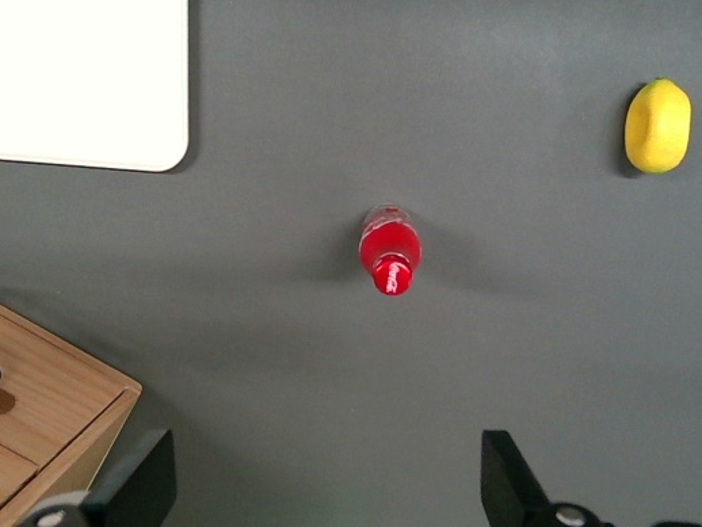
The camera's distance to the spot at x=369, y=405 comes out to 59.9cm.
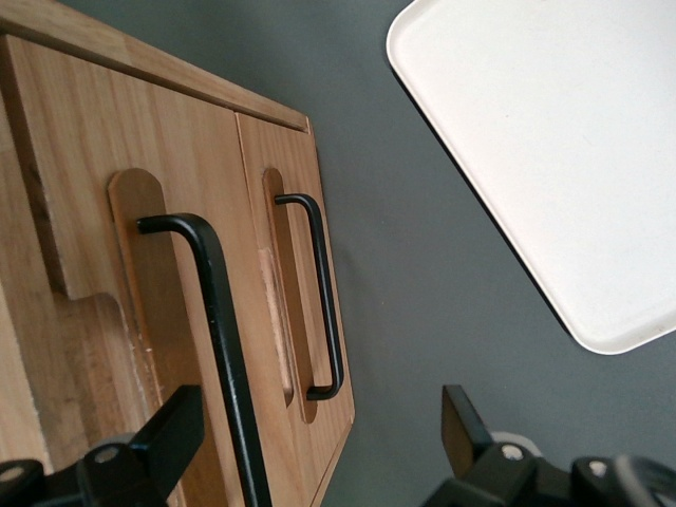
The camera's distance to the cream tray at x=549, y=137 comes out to 37.0cm.
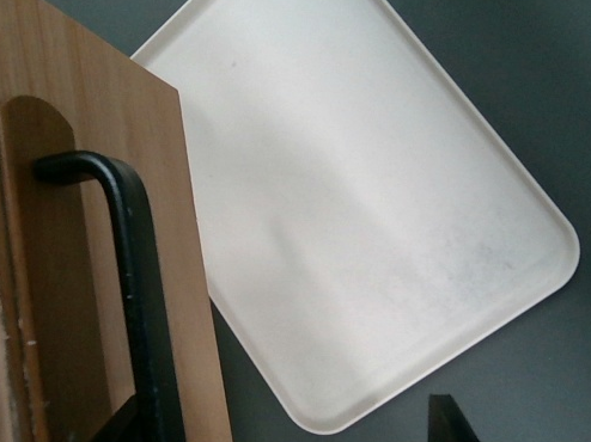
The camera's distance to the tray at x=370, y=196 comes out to 37.7cm.
